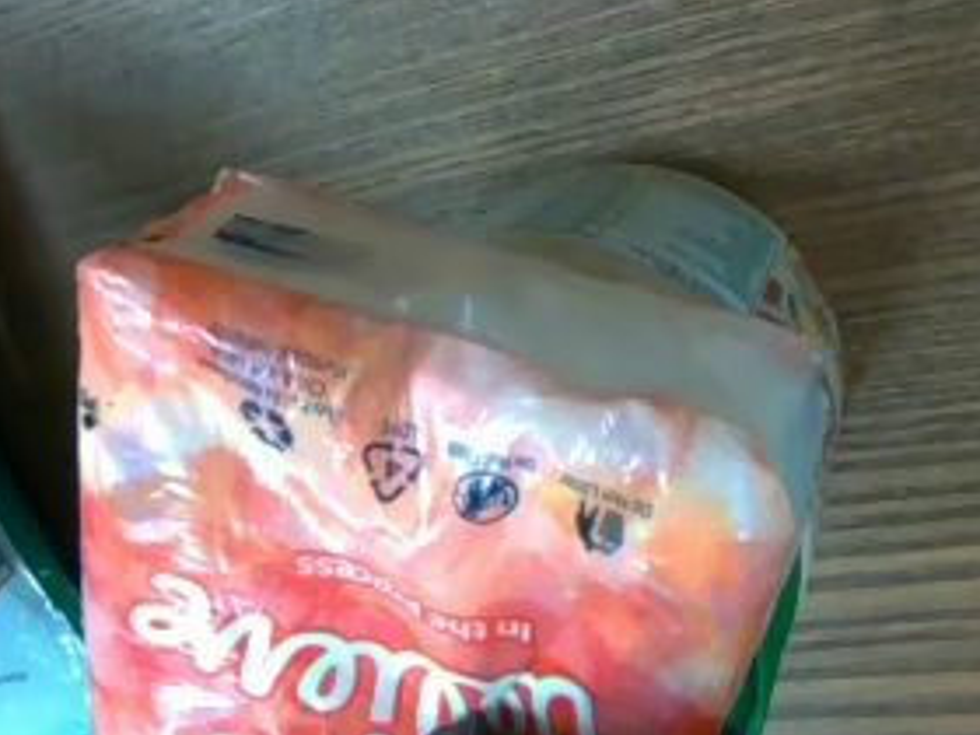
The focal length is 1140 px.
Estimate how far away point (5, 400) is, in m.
0.236
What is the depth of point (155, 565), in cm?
9.0
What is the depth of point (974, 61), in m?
0.160
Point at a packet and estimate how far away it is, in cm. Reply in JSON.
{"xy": [446, 453], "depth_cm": 8.1}
